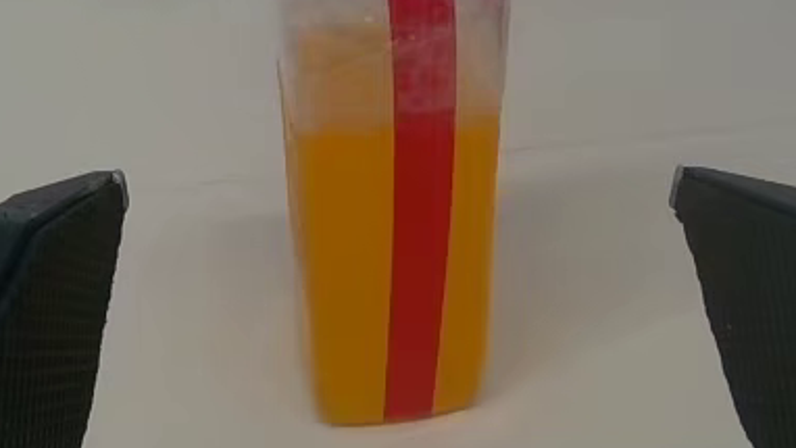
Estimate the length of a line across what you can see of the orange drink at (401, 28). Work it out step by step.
Actual size ≈ 4.1 cm
Endpoints: (280, 38), (507, 21)
Apparent size = √((507 - 280)² + (38 - 21)²) = 228 px
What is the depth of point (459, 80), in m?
0.151
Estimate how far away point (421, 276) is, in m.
0.171
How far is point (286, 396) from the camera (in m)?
0.201
